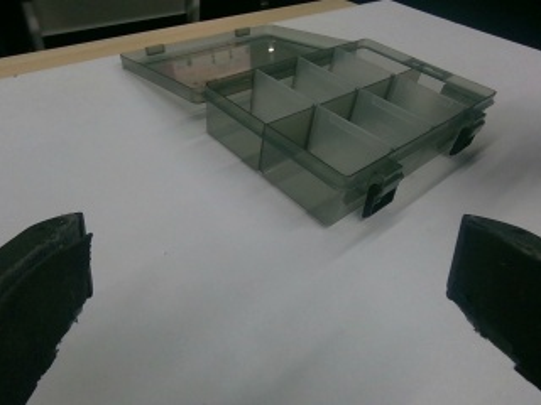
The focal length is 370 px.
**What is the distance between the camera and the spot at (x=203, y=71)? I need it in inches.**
Roughly 14in.

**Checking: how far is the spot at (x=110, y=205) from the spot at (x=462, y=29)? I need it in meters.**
Somewhere around 0.56m.

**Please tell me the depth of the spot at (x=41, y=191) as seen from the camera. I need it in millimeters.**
Approximately 219mm.

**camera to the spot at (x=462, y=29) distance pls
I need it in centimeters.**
Estimated at 55cm.

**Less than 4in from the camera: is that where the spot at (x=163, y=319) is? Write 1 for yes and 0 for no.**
0

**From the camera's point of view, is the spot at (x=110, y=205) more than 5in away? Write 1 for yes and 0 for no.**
1

